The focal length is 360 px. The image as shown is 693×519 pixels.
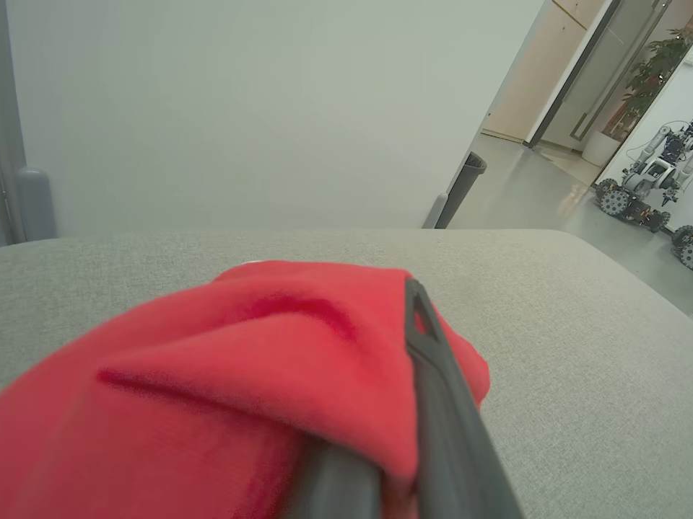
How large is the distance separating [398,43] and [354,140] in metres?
0.216

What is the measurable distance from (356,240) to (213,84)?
386mm

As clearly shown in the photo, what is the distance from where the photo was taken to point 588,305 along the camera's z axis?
0.518 meters

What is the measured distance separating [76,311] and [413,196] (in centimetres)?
88.7

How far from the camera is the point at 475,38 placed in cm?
77.2

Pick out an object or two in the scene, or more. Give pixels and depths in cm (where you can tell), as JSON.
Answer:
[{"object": "seat", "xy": [609, 360], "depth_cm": 41.6}, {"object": "dark bin", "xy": [468, 174]}]

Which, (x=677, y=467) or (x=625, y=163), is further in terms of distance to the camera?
(x=625, y=163)

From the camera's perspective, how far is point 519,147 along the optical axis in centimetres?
343.7

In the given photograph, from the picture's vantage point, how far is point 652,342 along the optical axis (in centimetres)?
49.2

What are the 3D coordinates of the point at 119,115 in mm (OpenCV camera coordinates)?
(-355, -226, 580)

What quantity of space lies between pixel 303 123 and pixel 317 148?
0.069 m

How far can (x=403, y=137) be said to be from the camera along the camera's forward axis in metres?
0.868

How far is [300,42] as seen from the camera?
0.623 metres

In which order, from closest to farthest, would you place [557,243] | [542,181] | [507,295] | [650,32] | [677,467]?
[677,467]
[507,295]
[557,243]
[542,181]
[650,32]

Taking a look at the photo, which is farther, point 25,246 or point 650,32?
point 650,32

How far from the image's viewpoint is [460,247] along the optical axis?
1.769ft

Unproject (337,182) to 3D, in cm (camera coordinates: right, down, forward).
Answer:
(-2.1, -18.7, 86.7)

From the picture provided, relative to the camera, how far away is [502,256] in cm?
56.2
